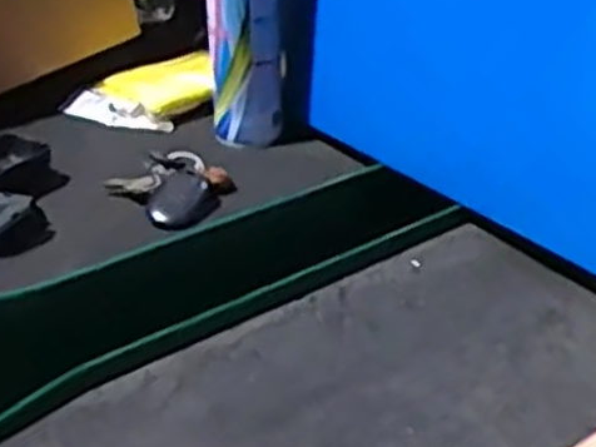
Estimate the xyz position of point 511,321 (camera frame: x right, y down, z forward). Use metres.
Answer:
(0.115, 0.053, 0.528)

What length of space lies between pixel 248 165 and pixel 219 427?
11.39 inches

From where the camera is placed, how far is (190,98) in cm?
78.6

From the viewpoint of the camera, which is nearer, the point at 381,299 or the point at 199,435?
the point at 199,435

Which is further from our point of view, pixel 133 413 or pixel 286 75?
pixel 286 75

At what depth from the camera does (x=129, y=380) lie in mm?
488

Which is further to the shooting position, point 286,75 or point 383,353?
point 286,75

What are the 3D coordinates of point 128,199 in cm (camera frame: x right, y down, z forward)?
(-11.6, -1.6, 65.7)

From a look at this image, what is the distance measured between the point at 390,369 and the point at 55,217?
27.2cm

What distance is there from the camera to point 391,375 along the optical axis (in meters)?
0.492

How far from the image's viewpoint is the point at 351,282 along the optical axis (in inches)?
22.27

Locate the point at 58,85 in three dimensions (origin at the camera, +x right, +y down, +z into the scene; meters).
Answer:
(-0.204, -0.117, 0.821)

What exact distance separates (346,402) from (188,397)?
0.078 meters

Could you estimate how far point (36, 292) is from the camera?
54.7 cm

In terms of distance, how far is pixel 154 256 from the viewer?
58.5 cm

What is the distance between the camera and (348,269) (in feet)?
1.879

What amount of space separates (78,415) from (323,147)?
13.24 inches

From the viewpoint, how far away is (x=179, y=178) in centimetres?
65.3

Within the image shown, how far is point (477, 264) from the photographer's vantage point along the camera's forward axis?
0.590 meters

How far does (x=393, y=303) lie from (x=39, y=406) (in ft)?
0.675

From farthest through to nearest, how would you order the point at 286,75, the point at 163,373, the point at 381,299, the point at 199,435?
the point at 286,75 > the point at 381,299 > the point at 163,373 > the point at 199,435

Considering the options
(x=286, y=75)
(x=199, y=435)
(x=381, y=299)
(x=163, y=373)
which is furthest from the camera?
(x=286, y=75)

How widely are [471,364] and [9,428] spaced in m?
0.232
